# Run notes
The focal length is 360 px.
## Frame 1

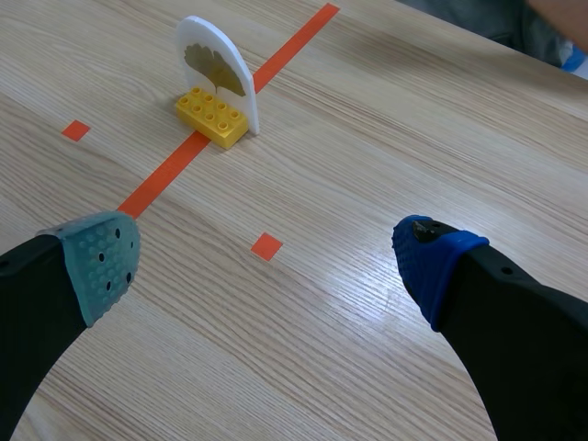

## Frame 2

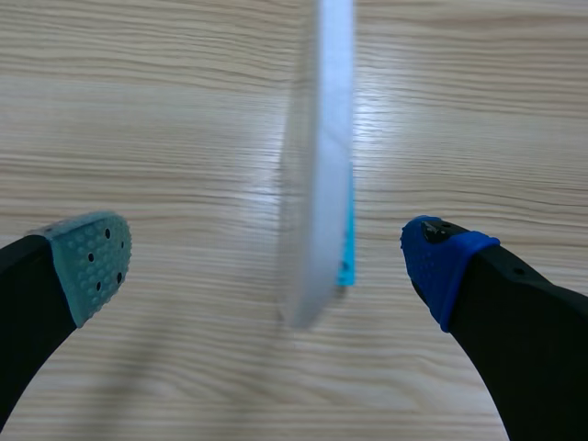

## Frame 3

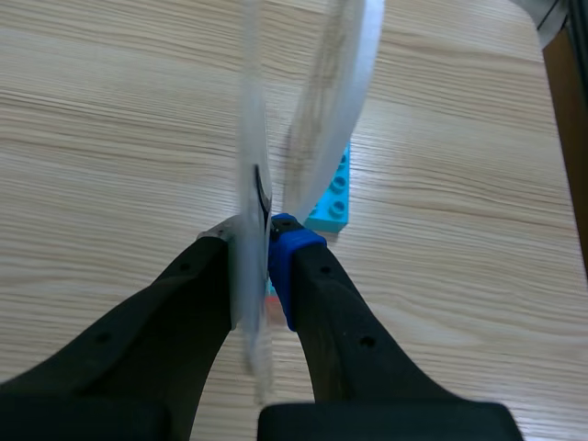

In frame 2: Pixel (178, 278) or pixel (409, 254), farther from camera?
pixel (178, 278)

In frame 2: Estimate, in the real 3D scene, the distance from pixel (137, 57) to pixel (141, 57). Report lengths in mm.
around 2 mm

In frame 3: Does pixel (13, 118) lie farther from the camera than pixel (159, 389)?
yes

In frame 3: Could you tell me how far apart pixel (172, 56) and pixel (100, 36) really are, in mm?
around 53 mm

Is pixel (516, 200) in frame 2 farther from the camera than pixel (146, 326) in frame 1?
no

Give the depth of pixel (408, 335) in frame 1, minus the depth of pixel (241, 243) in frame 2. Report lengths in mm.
77 mm

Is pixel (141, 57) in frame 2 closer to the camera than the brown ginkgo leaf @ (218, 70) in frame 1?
yes

